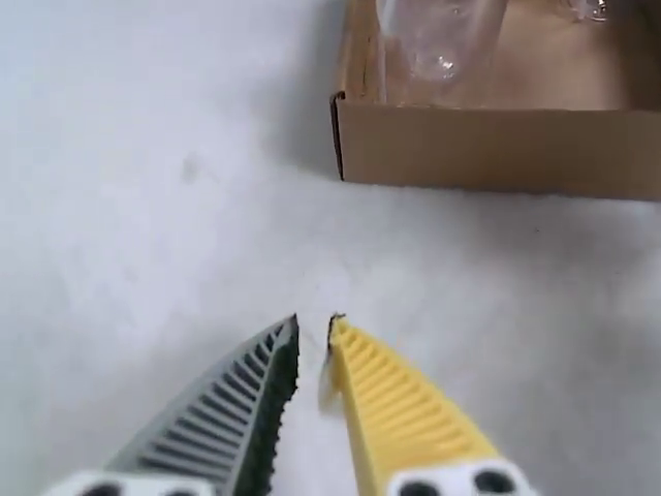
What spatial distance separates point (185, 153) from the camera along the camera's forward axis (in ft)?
0.740

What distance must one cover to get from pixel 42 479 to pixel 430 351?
0.455ft

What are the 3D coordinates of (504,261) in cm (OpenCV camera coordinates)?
(6.9, 0.5, 18.6)

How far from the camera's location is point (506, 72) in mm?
237

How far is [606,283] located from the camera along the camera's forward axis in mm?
178

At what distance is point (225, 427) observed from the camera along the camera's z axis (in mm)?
90

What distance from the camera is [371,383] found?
10.6cm

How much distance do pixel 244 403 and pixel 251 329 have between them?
0.083m

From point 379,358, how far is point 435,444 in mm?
30

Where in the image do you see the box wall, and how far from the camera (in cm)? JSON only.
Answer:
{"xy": [496, 150], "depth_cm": 17.7}

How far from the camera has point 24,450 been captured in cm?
16.0

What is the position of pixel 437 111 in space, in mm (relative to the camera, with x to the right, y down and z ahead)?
(37, -49, 163)

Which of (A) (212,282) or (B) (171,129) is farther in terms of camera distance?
(B) (171,129)

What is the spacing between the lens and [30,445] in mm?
161

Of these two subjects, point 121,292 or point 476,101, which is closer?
point 121,292

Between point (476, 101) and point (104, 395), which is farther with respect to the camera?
point (476, 101)

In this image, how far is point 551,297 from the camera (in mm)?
177

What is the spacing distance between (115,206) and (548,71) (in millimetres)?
220
